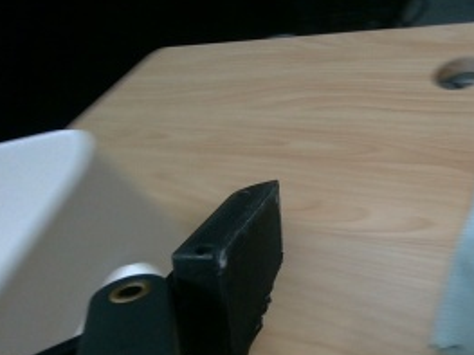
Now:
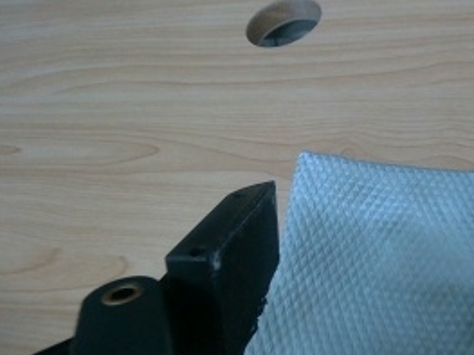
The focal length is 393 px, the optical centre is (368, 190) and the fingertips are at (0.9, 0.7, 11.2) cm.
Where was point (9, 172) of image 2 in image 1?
[282, 155]
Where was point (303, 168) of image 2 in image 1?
out of view
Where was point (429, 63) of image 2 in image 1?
out of view
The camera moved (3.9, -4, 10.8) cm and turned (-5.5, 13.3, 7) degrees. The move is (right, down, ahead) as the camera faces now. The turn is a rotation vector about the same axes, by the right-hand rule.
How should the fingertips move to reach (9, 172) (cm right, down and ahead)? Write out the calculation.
In image 1: (282, 155)
Lens distortion: small
With the camera's turn undone = (282, 155) rotated by (5.5, -13.3, -7) degrees = (171, 130)
Parallax in x = 171 − 9 = 162 px
Pixels from centre = 171 − 368 = -197 px
Depth = (focal length × move right − pixels from centre × move ahead) ÷ parallax = (393 × 3.9 − (-197) × 10.8) ÷ 162 = (1532.7 − (-2127.6)) ÷ 162 = 3660.3 ÷ 162 = 22.6 cm
Right of the camera ≈ -20.9 cm
Down from the camera ≈ -1.1 cm
Offset = (right, down, depth) − fingertips = (-20.9, -1.1, 22.6) − (0.9, 0.7, 11.2) = (-21.8, -1.8, 11.4) cm
Would the fingertips close on that exact spot? no
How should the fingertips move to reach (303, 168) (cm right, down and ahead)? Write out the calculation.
In image 1: out of view, so can't triangulate
Depth by eye ≈ 15.4 cm
Right of the camera = (x − centre x) × depth ÷ focal length = (303 − 368) × 15.4 ÷ 393 = -2.5 cm
Down from the camera = (y − centre y) × depth ÷ focal length = (168 − 190) × 15.4 ÷ 393 = -0.9 cm
Offset = (right, down, depth) − fingertips = (-2.5, -0.9, 15.4) − (0.9, 0.7, 11.2) = (-3.4, -1.6, 4.2) cm
Would the fingertips close on that exact spot? no
